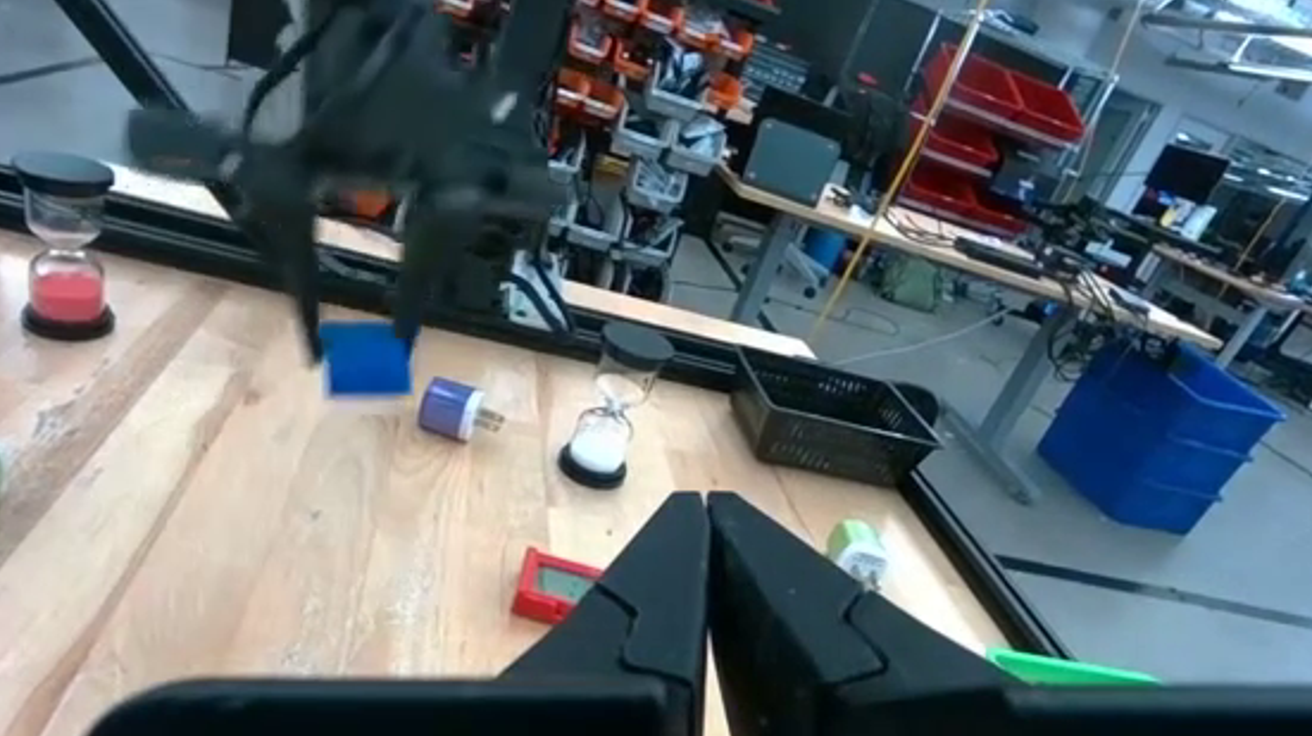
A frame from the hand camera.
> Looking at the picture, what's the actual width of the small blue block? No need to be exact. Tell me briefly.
Edge to edge, the small blue block spans 0.03 m.
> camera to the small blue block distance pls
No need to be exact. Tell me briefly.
From the lens, the small blue block is about 0.31 m away.
